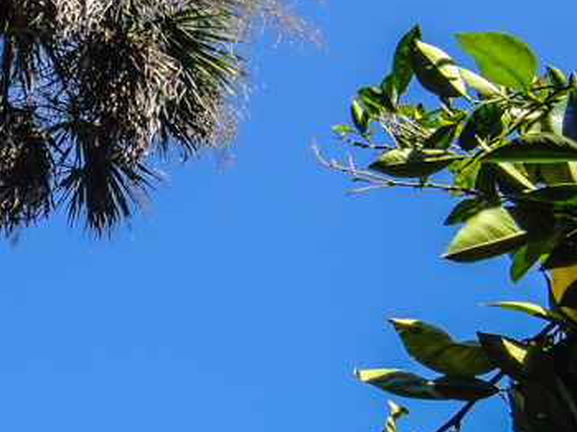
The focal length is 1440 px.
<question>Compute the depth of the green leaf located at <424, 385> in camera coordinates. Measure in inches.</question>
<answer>roughly 38.8 in</answer>
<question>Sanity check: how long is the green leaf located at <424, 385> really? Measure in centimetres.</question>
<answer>roughly 9.7 cm</answer>
